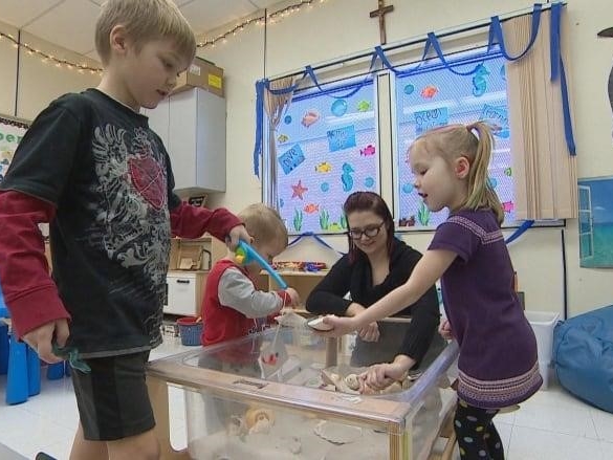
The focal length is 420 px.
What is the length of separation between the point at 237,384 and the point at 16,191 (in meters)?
0.44

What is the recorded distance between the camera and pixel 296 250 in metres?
3.33

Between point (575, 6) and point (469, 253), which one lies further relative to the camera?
point (575, 6)

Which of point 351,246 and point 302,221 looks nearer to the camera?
point 351,246

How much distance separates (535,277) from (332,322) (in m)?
1.94

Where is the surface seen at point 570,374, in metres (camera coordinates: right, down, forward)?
(1.13, 0.62, 1.73)

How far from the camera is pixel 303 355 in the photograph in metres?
1.19

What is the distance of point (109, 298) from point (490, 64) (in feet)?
8.49

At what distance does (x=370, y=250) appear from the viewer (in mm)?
1342

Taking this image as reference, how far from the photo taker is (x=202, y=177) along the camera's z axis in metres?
3.58

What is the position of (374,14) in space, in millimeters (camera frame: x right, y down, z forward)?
(491, -1540, 2973)

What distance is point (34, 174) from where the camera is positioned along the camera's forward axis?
615mm

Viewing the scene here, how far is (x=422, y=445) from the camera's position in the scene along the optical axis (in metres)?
0.88

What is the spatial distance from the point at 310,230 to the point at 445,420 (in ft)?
7.20

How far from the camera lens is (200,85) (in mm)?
3570

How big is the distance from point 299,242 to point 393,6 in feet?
6.01

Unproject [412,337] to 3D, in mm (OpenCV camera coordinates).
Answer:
(266, 270, 1037)

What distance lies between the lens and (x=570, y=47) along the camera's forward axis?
228 cm

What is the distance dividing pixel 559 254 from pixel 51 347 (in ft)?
7.95

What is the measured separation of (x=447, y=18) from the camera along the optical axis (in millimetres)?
2701

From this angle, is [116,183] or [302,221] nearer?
[116,183]

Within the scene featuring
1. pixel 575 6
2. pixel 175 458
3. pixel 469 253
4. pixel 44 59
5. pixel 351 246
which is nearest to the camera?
pixel 469 253

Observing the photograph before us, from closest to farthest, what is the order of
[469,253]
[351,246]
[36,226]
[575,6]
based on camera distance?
[36,226], [469,253], [351,246], [575,6]
